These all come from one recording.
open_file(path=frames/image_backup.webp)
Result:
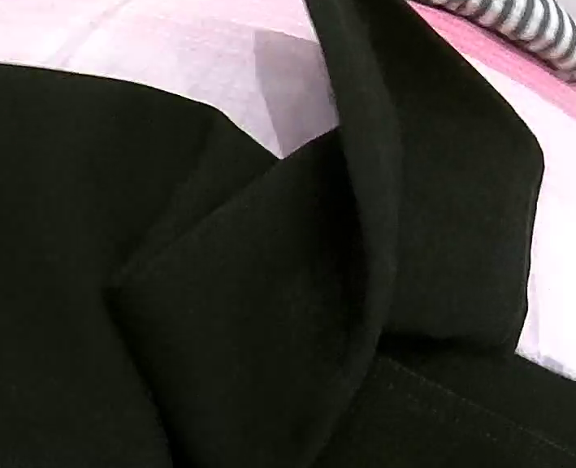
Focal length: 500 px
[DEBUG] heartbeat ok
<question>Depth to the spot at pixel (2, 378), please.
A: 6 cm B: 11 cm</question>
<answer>B: 11 cm</answer>
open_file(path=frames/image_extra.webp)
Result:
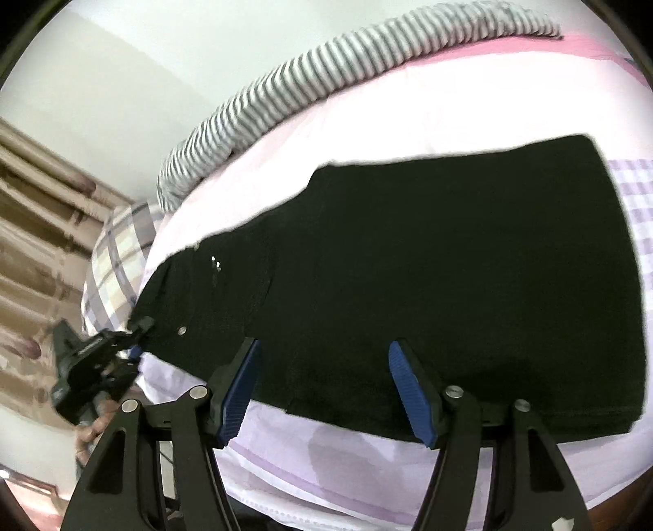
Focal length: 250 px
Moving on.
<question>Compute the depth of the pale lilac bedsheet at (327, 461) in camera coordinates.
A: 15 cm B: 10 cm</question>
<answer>A: 15 cm</answer>
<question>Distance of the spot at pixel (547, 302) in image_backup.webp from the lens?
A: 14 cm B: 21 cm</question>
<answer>B: 21 cm</answer>
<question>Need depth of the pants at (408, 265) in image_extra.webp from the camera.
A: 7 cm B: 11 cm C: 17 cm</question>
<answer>C: 17 cm</answer>
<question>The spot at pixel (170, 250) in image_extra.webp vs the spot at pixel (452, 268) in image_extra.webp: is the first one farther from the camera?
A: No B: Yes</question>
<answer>B: Yes</answer>
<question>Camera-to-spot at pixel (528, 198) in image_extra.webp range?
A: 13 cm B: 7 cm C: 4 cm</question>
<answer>A: 13 cm</answer>
